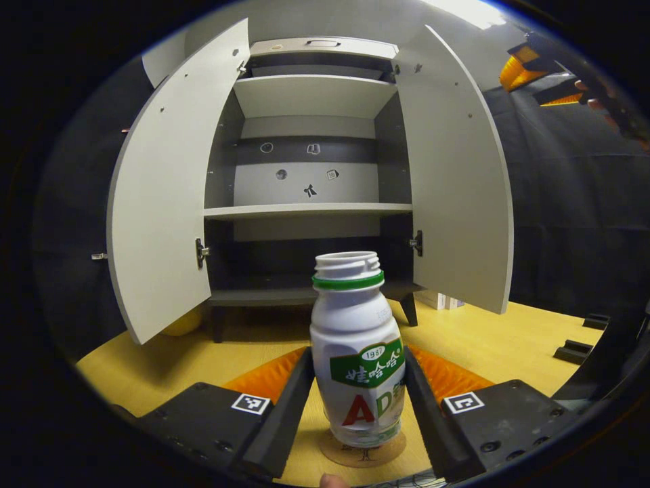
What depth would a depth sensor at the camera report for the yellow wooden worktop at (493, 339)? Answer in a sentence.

Relative to the camera, the yellow wooden worktop at (493, 339) sits at a depth of 323mm.

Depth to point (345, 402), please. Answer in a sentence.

Measured from the camera, point (345, 402) is 100mm away.

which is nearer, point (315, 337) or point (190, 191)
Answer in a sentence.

Between point (315, 337) and point (190, 191), the one that comes first in depth is point (315, 337).

